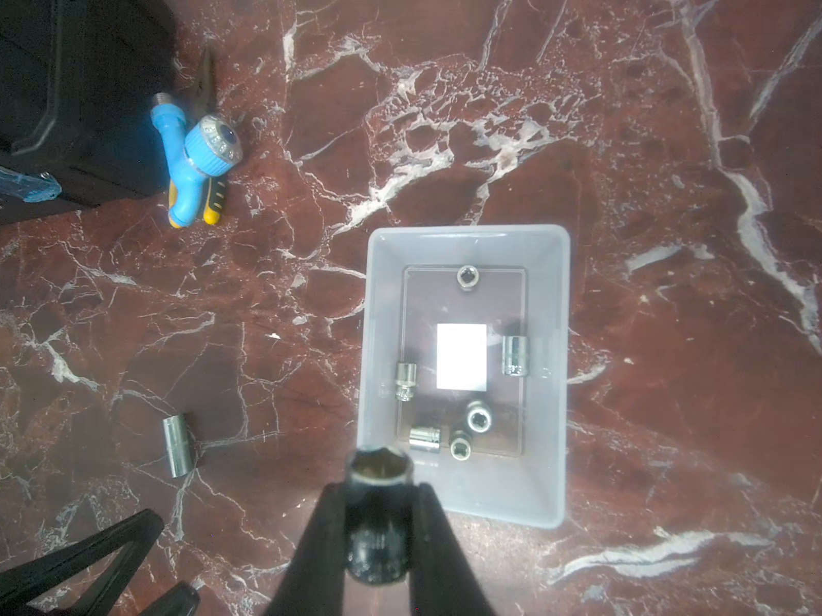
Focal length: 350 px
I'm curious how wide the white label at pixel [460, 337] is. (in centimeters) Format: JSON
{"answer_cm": 3.6}

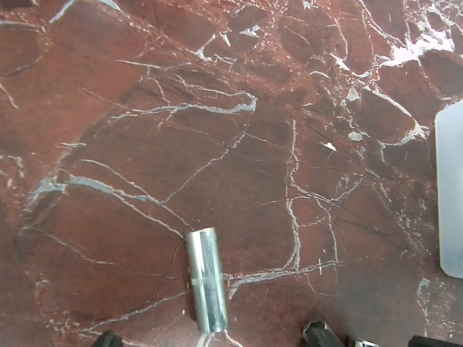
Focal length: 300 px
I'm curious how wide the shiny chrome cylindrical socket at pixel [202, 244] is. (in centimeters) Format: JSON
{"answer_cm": 1.7}

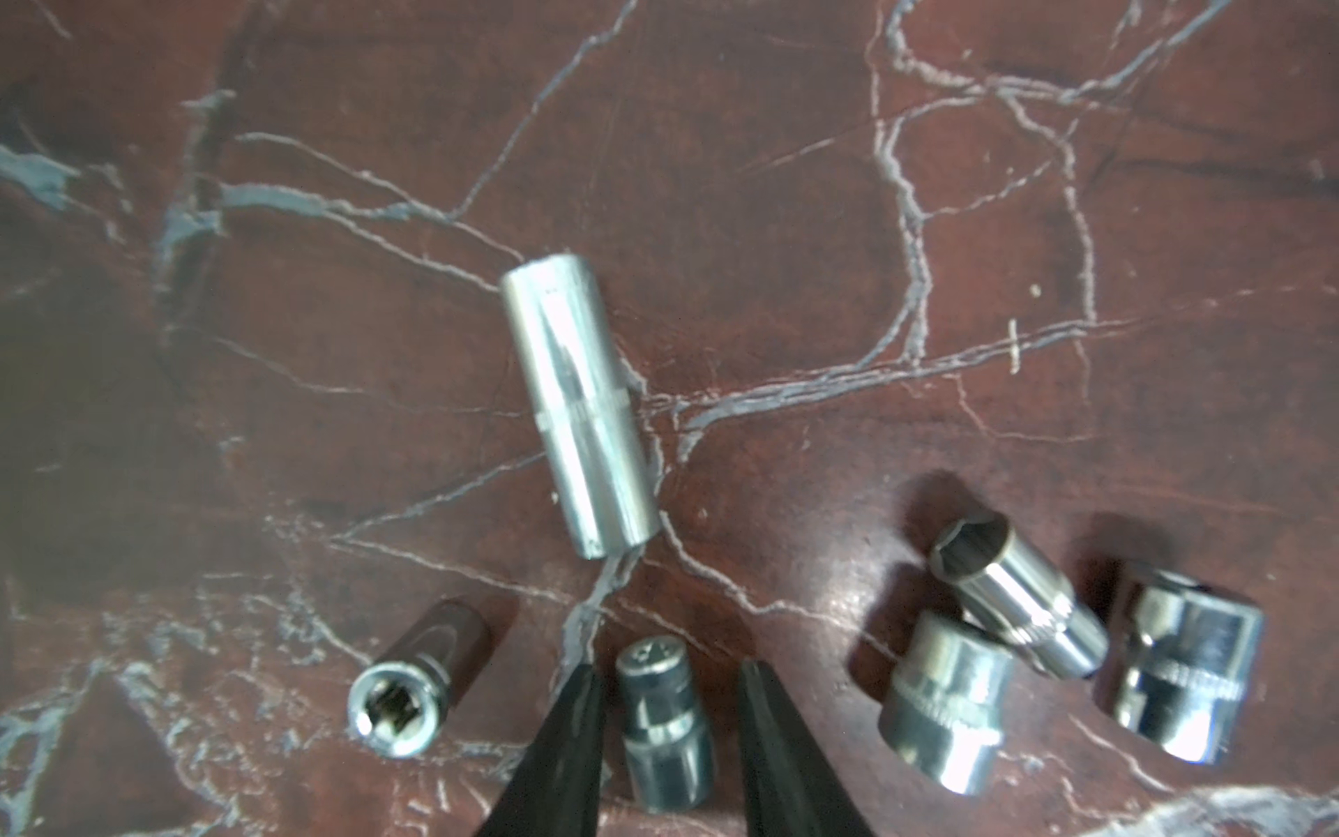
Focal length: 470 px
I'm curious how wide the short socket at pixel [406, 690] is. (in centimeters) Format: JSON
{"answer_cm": 1.5}

